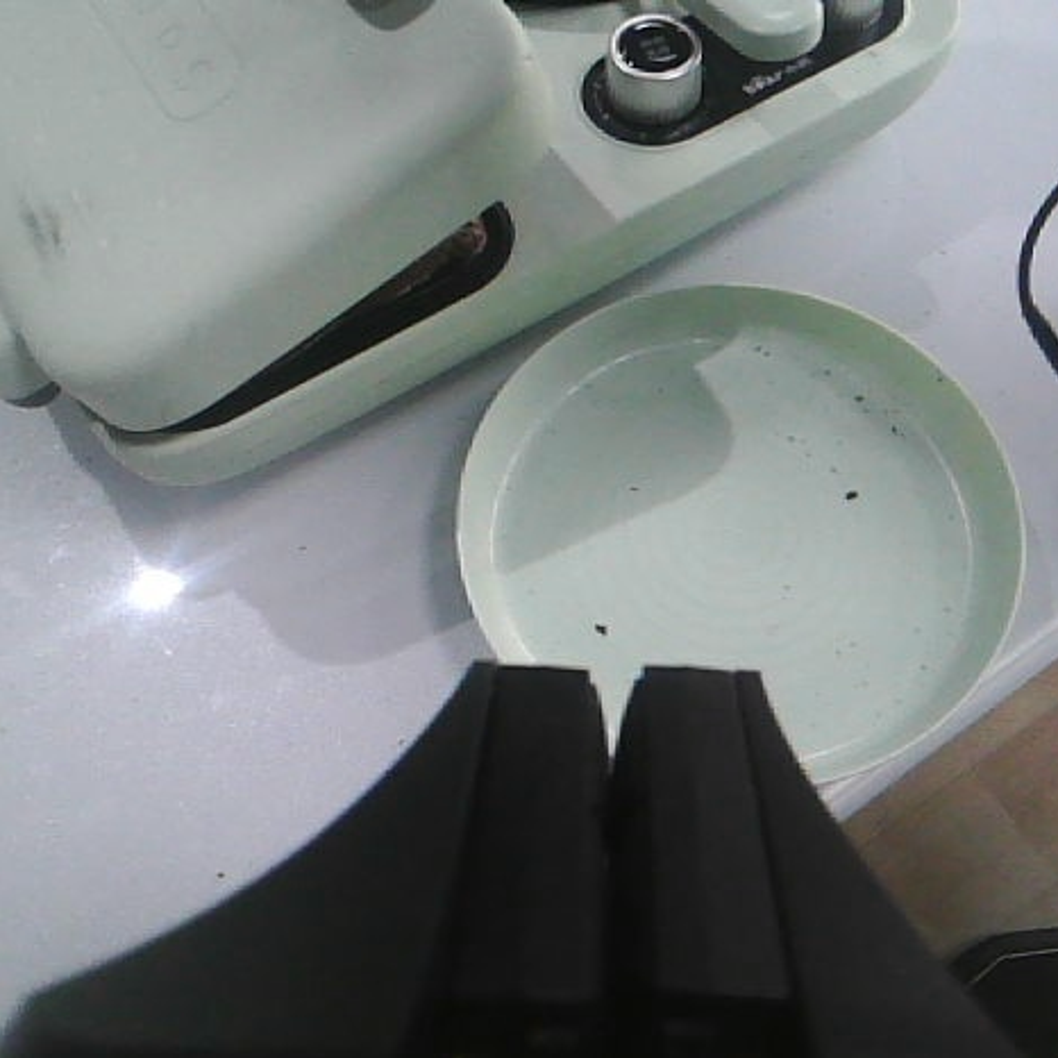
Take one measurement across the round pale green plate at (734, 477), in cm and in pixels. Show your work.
Physical span ≈ 18.4 cm
Opposite edges: (471, 452), (1017, 590)
Span in the image = √((1017 - 471)² + (590 - 452)²) = 563 px
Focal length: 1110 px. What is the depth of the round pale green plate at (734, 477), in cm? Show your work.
Distance from the camera = focal length · physical span / span in the image = 1110 · 18.4 / 563 = 36.3 cm
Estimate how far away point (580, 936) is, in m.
0.075
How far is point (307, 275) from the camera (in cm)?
30.7
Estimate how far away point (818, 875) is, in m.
0.082
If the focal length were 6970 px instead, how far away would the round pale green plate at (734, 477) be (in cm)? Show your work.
Distance from the camera = focal length · physical span / span in the image = 6970 · 18.4 / 563 = 227.8 cm
